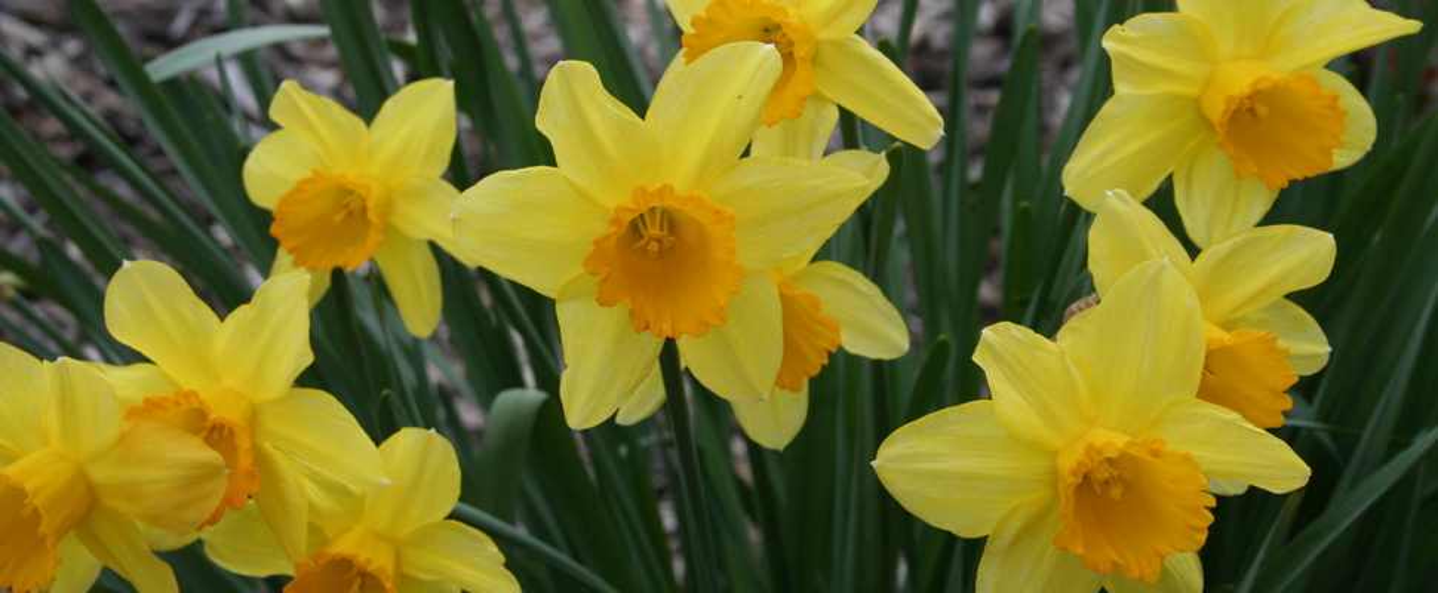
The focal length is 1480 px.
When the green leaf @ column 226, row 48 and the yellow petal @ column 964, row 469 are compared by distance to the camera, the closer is the yellow petal.
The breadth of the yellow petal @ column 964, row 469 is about 2.5 centimeters.
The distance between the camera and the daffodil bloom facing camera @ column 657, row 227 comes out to 28.9 centimeters.
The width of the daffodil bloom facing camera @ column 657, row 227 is 7.1 centimeters.
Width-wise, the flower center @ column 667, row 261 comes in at 2.9 centimeters.
